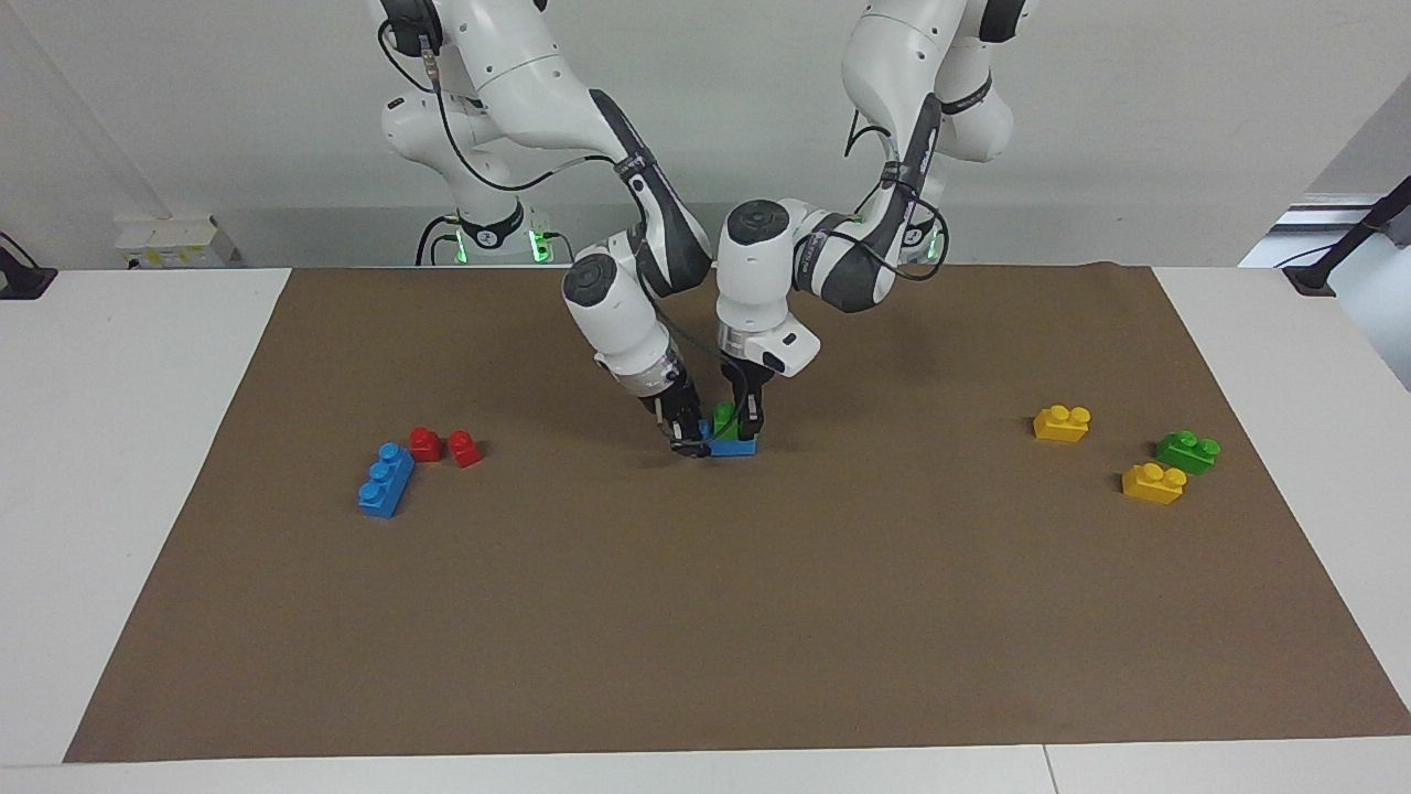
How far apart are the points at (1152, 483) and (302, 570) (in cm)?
117.5
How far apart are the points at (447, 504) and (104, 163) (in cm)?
155.1
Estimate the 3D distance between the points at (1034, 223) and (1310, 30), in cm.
70.5
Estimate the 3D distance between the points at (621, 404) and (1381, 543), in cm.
111.1
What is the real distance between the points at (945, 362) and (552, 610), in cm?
71.9
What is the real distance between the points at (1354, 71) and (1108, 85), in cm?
60.7
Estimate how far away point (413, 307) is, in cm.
116.9
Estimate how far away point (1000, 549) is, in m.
0.925
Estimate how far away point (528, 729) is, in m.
0.791
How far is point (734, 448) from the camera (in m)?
1.009
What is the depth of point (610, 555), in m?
0.919
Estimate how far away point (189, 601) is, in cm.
86.8
